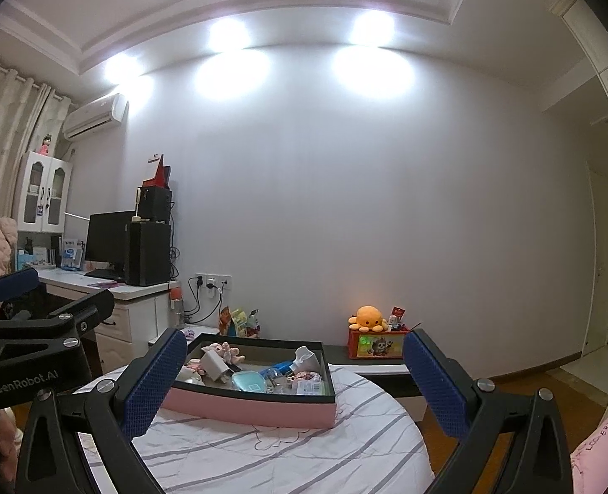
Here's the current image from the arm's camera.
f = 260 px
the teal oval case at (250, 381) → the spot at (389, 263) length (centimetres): 127
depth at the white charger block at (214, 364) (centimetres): 42
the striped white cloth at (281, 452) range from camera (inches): 10
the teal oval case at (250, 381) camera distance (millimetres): 383
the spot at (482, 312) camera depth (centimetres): 144
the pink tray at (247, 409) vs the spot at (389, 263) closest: pink tray at (247, 409)
